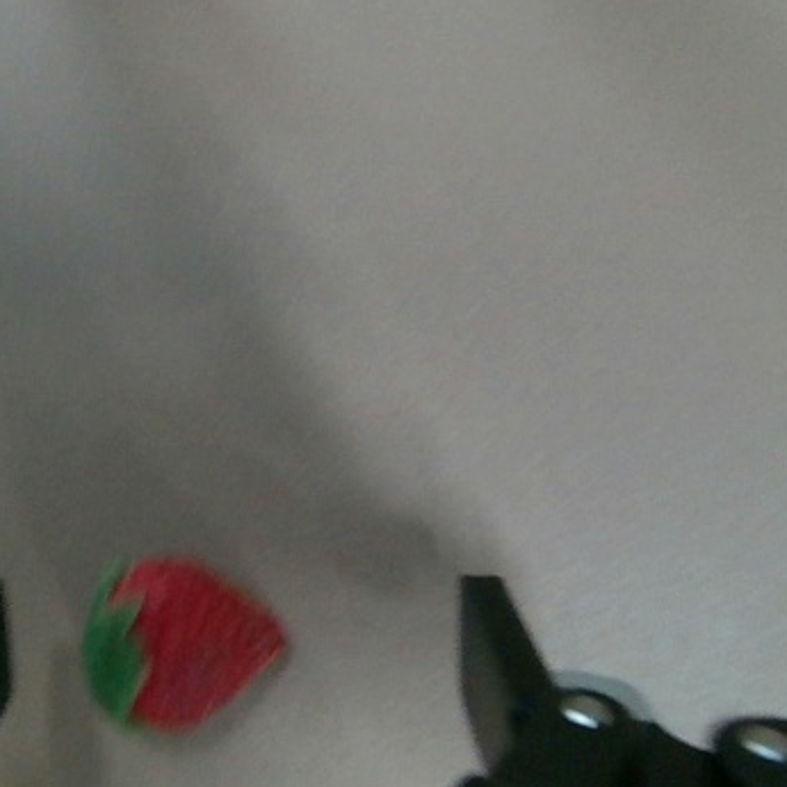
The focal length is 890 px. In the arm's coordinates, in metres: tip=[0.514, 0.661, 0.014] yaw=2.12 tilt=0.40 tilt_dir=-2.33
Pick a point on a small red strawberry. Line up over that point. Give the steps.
Small red strawberry: pixel (179, 639)
Going straight down, the gripper lands at: (248, 602)
Offset right in the picture ≈ -0.014 m
Offset up in the picture ≈ -0.007 m
Picture right, in the arm's axes = (cos(yaw), sin(yaw)) = (cos(2.12), sin(2.12)) = (-0.522, 0.853)
Picture up, in the arm's axes = (-sin(yaw), cos(yaw)) = (-0.853, -0.522)
Move = offset right * picture right + offset up * picture up = -0.014 * (-0.522, 0.853) + (-0.007) * (-0.853, -0.522) = (0.013, -0.008) m
Goal = tip + move = (0.514, 0.661) + (0.013, -0.008) = (0.527, 0.653) m
Distance to move = sqrt(0.013^2 + (-0.008)^2) = 0.015 m
Lined up before the move (within 0.02 m)? 0.015 < 0.02, so yes
